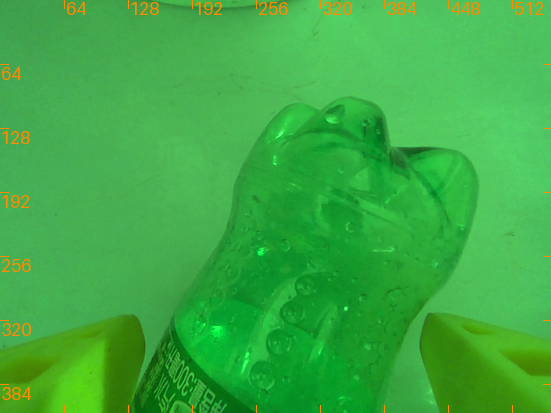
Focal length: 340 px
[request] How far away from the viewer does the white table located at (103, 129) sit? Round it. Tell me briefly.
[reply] Somewhere near 5 inches.
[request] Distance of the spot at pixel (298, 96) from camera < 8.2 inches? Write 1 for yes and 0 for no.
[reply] 1
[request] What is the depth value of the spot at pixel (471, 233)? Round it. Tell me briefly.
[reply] Estimated at 5 inches.
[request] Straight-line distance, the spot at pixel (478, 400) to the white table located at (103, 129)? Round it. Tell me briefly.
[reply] Somewhere around 6 inches.
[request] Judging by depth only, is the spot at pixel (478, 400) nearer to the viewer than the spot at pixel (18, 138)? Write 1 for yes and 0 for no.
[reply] 1
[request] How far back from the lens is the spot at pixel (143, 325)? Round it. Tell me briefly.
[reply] I'd say 5 inches.
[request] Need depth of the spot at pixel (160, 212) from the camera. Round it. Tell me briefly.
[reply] Approximately 5 inches.
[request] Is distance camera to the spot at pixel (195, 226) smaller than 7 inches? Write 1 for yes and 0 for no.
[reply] 1
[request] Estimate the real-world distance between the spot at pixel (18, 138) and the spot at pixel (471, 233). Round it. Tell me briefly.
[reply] Close to 7 inches.
